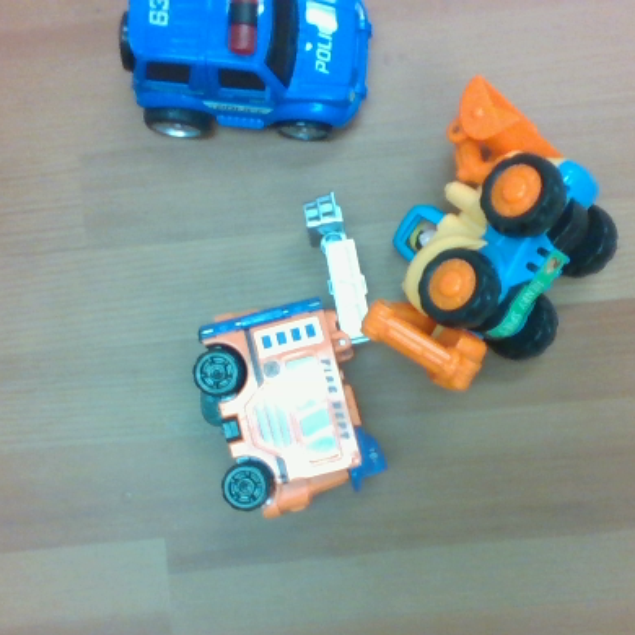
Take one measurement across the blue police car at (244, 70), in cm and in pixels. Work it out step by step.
Real size ≈ 8.4 cm
Opposite edges: (126, 70), (367, 70)
Size in pixels = 367 - 126 = 241 px
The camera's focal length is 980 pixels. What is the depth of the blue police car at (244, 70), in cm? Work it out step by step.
Distance = focal length * real size / size in pixels = 980 * 8.4 / 241 = 34.2 cm
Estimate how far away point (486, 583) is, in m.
0.363
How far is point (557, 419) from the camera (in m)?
0.364
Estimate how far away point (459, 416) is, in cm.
36.6
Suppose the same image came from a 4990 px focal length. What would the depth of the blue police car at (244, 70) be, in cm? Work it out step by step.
Distance = focal length * real size / size in pixels = 4990 * 8.4 / 241 = 173.9 cm
